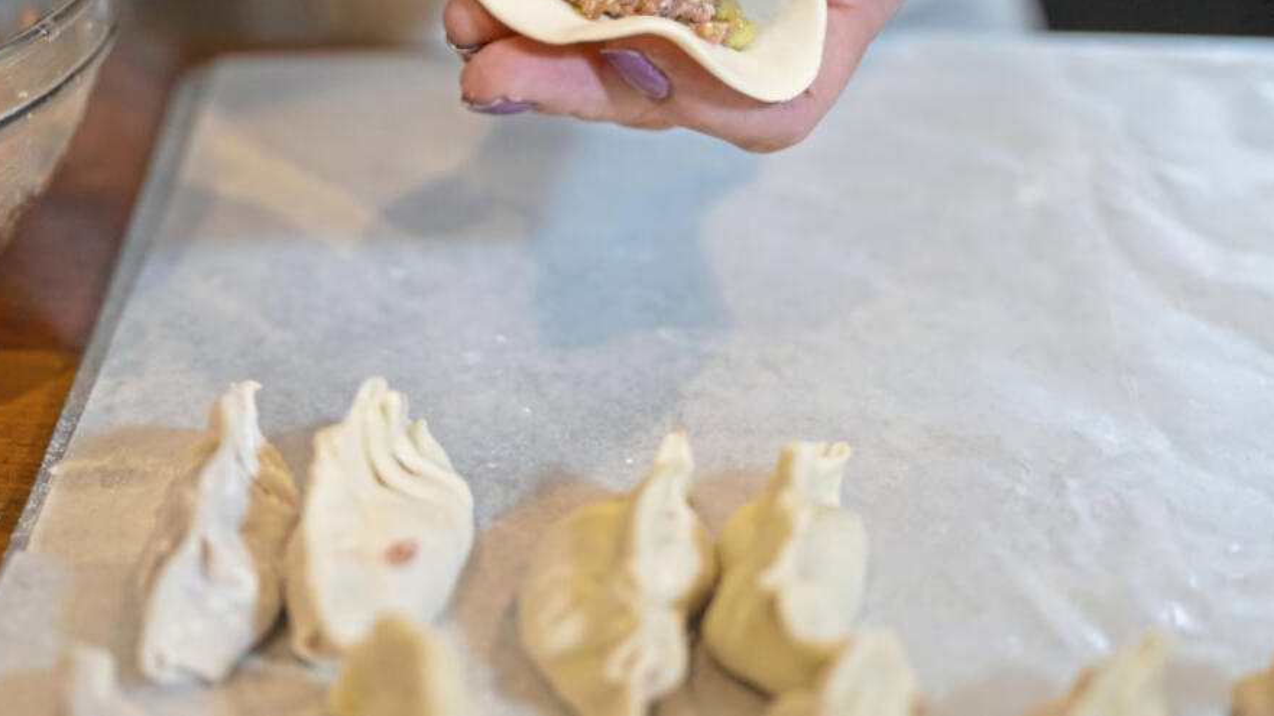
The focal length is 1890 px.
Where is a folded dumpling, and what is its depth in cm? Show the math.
Pixel: (217, 548)
Endpoints: (185, 676), (256, 385)
Size in the image = √((256 - 185)² + (676 - 385)²) = 300 px
True size ≈ 5.5 cm
Distance from the camera = focal length × true size / size in the image = 1890 × 5.5 / 300 = 34.6 cm
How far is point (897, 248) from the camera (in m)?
0.462
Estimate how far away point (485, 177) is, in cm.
49.9
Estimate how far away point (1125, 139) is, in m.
0.498
